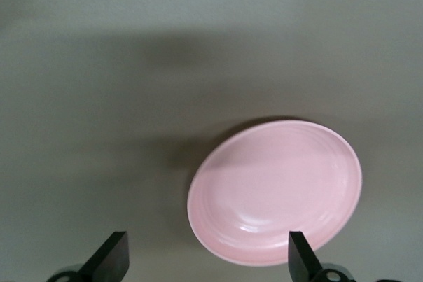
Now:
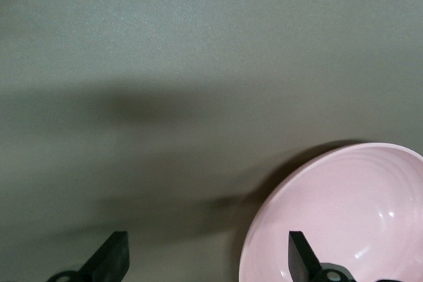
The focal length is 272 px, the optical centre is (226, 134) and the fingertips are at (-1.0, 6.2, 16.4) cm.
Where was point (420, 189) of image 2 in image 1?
[342, 162]
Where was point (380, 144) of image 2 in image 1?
[313, 124]
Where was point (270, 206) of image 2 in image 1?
[215, 156]
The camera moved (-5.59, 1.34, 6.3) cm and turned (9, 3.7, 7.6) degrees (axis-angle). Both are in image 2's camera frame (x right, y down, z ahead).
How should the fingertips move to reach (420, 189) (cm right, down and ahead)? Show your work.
In image 1: (342, 162)
Lens distortion: small
Without the rotation = (342, 162) rotated by (-9, -3.7, -7.6) degrees = (330, 190)
Shift in x = 330 - 420 = -90 px
Pixels from centre = 330 - 226 = 104 px
Depth = (focal length * move right - pixels from centre * move ahead) / shift = (272 * (-5.59) - 104 * 6.3) / (-90) = (-1520.48 - 655.2) / (-90) = -2175.68 / (-90) = 24.2 cm
Right of the camera: about 17.5 cm
Down from the camera: about 5.0 cm
From the fingertips = (right, down, depth) - fingertips = (17.5, 5.0, 24.2) - (-1.0, 6.2, 16.4) = (18.5, -1.2, 7.8) cm
Is that point where the fingertips would close? no
